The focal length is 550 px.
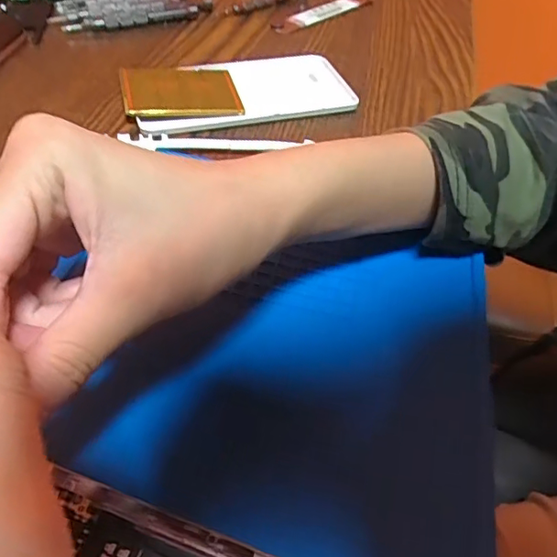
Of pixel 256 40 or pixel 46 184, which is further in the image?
pixel 256 40

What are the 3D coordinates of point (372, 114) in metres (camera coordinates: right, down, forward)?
(0.063, -0.110, 0.370)

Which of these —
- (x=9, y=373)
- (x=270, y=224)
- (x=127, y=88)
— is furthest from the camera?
(x=127, y=88)

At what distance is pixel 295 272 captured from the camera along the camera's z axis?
26.2cm

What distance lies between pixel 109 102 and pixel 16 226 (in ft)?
0.73

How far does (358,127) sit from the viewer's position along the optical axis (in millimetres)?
359

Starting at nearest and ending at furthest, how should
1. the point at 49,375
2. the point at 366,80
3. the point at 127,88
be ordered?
1. the point at 49,375
2. the point at 127,88
3. the point at 366,80

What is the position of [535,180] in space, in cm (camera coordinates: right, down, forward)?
(12.1, -4.6, 26.0)

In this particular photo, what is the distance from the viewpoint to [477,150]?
9.74 inches

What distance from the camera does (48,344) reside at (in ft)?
0.50

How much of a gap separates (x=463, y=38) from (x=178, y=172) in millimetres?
377

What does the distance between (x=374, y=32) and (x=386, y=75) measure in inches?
2.61

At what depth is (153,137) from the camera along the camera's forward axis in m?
0.32

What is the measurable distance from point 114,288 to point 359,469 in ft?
0.38

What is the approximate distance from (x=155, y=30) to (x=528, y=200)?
1.038ft

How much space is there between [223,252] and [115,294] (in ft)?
0.12

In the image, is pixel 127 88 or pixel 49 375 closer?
pixel 49 375

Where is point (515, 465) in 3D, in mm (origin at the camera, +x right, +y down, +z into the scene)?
(233, 184, 545)

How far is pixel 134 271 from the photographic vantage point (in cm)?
16.2

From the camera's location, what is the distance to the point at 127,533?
0.570 feet

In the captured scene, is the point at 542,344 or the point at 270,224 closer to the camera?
the point at 270,224

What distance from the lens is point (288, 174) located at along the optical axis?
198mm

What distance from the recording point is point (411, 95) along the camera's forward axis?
15.45 inches
